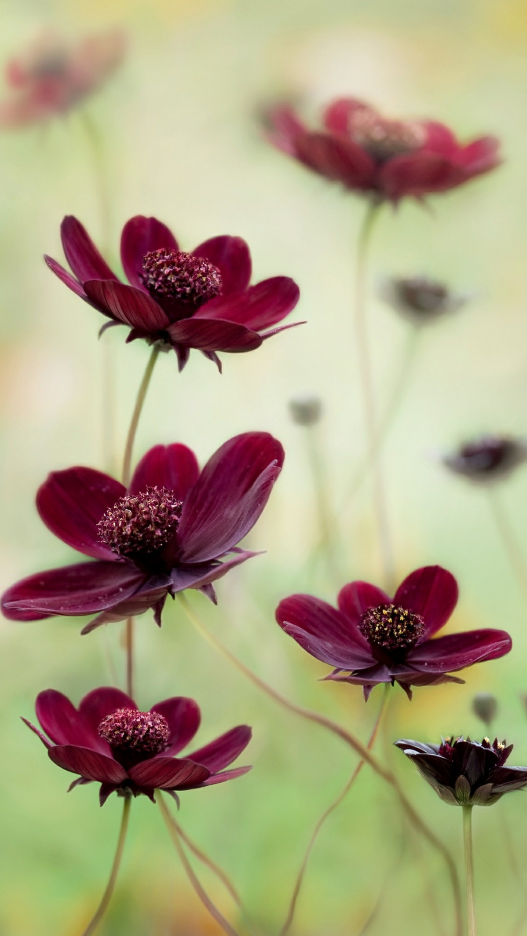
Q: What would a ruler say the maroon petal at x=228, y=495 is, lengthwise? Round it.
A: 0.02 m
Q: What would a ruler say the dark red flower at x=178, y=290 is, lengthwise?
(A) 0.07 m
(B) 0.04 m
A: (B)
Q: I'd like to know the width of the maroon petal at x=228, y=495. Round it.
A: 0.01 m
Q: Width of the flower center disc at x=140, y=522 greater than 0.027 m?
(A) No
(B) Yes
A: (A)
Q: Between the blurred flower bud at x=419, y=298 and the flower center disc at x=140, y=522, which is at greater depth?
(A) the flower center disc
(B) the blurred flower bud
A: (B)
